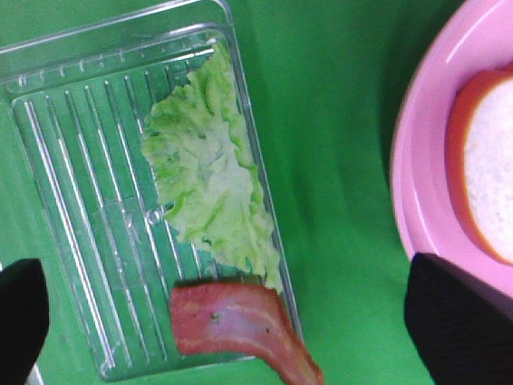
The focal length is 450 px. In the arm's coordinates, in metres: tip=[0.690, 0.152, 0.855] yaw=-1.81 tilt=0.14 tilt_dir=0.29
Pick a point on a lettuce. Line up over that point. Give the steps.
Lettuce: at (206, 176)
Spot straight below the gripper: (238, 176)
Error right in the picture: about -0.017 m
Error up in the picture: about -0.001 m
Picture right, in the arm's axes = (cos(yaw), sin(yaw)) = (cos(-1.81), sin(-1.81)) = (-0.237, -0.972)
Picture up, in the arm's axes = (-sin(yaw), cos(yaw)) = (0.972, -0.237)
Move = error right * picture right + error up * picture up = -0.017 * (-0.237, -0.972) + (-0.001) * (0.972, -0.237) = (0.003, 0.017) m
New position = tip + move = (0.690, 0.152) + (0.003, 0.017) = (0.693, 0.169) m
Distance to move = sqrt(0.003^2 + 0.017^2) = 0.017 m
Lined up before moving (within 0.02 m)? 0.017 < 0.02, so yes
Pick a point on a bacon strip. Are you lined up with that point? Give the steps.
Bacon strip: at (237, 320)
Spot straight below the gripper: (238, 176)
Error right in the picture: about 0.002 m
Error up in the picture: about -0.081 m
Picture right, in the arm's axes = (cos(yaw), sin(yaw)) = (cos(-1.81), sin(-1.81)) = (-0.237, -0.972)
Picture up, in the arm's axes = (-sin(yaw), cos(yaw)) = (0.972, -0.237)
Move = error right * picture right + error up * picture up = 0.002 * (-0.237, -0.972) + (-0.081) * (0.972, -0.237) = (-0.079, 0.017) m
New position = tip + move = (0.690, 0.152) + (-0.079, 0.017) = (0.611, 0.169) m
Distance to move = sqrt((-0.079)^2 + 0.017^2) = 0.081 m
Lined up (within 0.02 m)? 0.081 >= 0.02, so no
